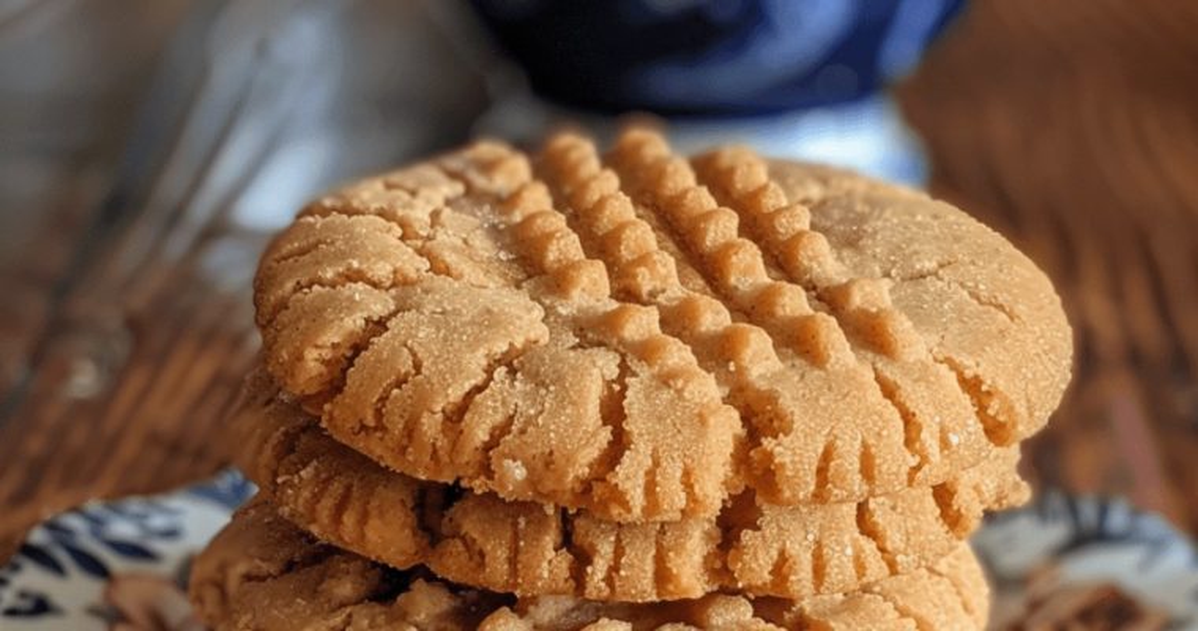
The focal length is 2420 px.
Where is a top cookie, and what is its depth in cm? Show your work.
Pixel: (659, 325)
Edges: (256, 300), (1069, 350)
Size in the image = sqrt((1069 - 256)^2 + (350 - 300)^2) = 815 px
Physical size: about 7.4 cm
Depth = focal length * physical size / size in the image = 2420 * 7.4 / 815 = 22.0 cm
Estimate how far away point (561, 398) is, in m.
0.21
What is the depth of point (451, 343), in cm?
21.6
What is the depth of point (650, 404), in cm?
21.0
